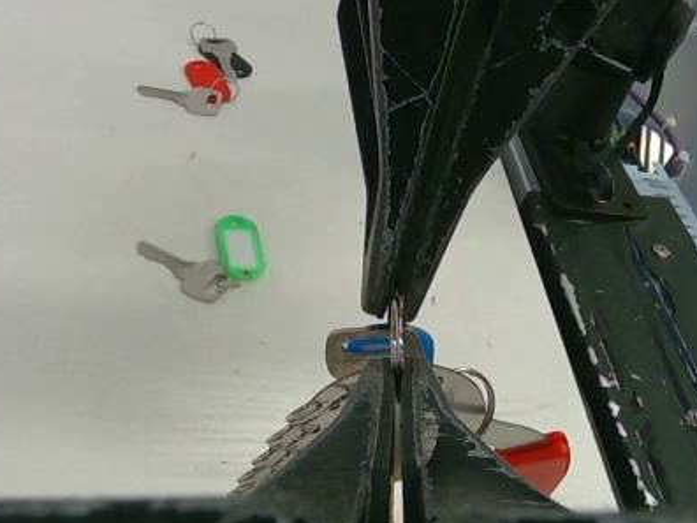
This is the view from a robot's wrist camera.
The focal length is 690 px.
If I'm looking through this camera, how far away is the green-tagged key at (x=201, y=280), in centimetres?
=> 34.9
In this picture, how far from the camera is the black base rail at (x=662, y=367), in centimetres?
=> 36.1
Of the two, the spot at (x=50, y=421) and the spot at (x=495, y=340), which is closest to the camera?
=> spot at (x=50, y=421)
